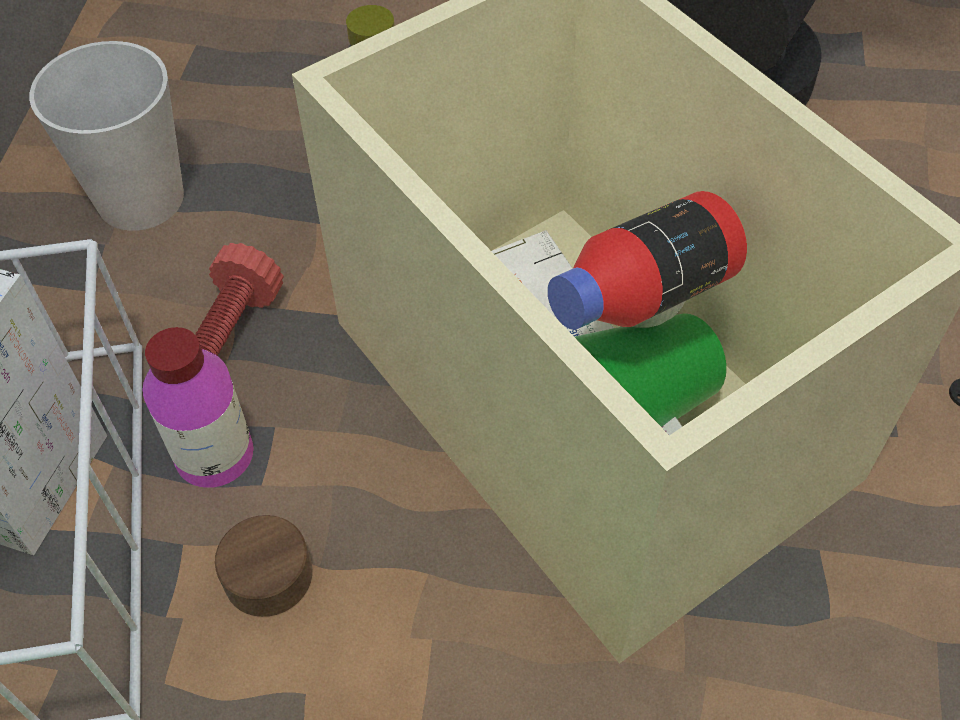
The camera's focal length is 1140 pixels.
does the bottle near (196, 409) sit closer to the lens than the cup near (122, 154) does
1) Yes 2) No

1

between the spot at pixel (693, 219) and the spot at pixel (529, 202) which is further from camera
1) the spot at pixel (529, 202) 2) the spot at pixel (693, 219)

1

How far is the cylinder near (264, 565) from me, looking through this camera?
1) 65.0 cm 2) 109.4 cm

1

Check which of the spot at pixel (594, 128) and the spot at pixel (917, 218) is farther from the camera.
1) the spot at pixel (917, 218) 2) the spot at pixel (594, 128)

2

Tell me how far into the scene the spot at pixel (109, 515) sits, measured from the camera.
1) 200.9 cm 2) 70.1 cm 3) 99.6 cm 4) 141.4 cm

2

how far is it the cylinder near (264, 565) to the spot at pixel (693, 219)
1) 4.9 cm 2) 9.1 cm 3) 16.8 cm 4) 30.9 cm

4

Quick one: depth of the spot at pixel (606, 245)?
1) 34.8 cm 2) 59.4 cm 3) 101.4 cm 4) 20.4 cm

2

